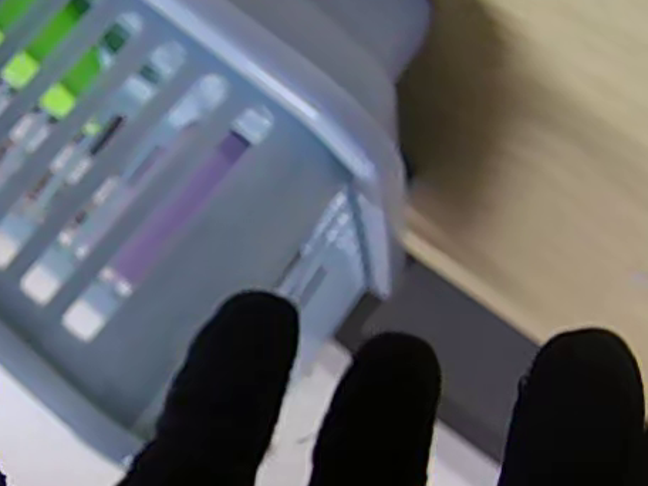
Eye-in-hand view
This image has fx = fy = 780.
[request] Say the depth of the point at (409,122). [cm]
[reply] about 40.9 cm
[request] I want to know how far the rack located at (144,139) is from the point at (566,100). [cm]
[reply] about 14.8 cm
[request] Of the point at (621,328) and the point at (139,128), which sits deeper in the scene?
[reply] the point at (621,328)
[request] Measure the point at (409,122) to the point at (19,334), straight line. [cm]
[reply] about 23.4 cm
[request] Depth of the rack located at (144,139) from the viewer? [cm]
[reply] about 27.1 cm
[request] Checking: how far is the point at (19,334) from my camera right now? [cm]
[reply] about 24.6 cm
